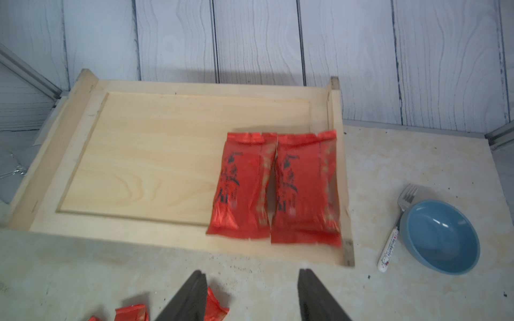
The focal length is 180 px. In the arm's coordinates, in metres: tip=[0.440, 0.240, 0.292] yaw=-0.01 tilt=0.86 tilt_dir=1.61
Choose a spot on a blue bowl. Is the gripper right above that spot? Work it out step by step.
Blue bowl: pixel (442, 236)
Going straight down, the gripper lands at: (263, 256)
Offset right in the picture ~ 0.341 m
Offset up in the picture ~ 0.035 m
Picture right, in the arm's axes = (cos(yaw), sin(yaw)) = (cos(-0.01), sin(-0.01)) = (1.000, -0.010)
Picture up, in the arm's axes = (-sin(yaw), cos(yaw)) = (0.010, 1.000)
Move = offset right * picture right + offset up * picture up = 0.341 * (1.000, -0.010) + 0.035 * (0.010, 1.000) = (0.341, 0.032) m
Goal = tip + move = (0.440, 0.240) + (0.341, 0.032) = (0.781, 0.272) m
Length of the move = sqrt(0.341**2 + 0.032**2) = 0.342 m
Lined up (within 0.02 m)? 0.342 >= 0.02, so no
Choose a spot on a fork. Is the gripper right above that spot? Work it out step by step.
Fork: pixel (397, 222)
Going straight down, the gripper lands at: (263, 256)
Offset right in the picture ~ 0.270 m
Offset up in the picture ~ 0.061 m
Picture right, in the arm's axes = (cos(yaw), sin(yaw)) = (cos(-0.01), sin(-0.01)) = (1.000, -0.010)
Picture up, in the arm's axes = (-sin(yaw), cos(yaw)) = (0.010, 1.000)
Move = offset right * picture right + offset up * picture up = 0.270 * (1.000, -0.010) + 0.061 * (0.010, 1.000) = (0.271, 0.058) m
Goal = tip + move = (0.440, 0.240) + (0.271, 0.058) = (0.711, 0.298) m
Length of the move = sqrt(0.271**2 + 0.058**2) = 0.277 m
Lined up (within 0.02 m)? 0.277 >= 0.02, so no
